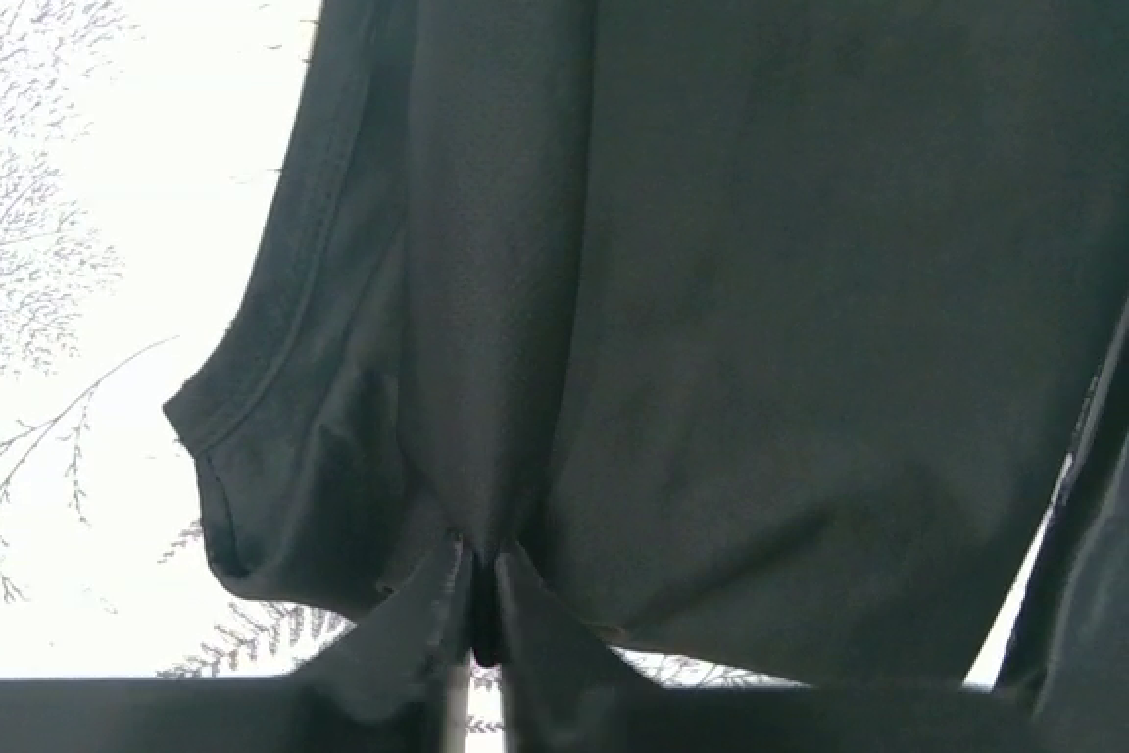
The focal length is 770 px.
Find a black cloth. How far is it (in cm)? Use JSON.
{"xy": [708, 293], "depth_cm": 17.2}
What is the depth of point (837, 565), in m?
0.180
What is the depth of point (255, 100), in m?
0.171
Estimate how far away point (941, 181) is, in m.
0.171
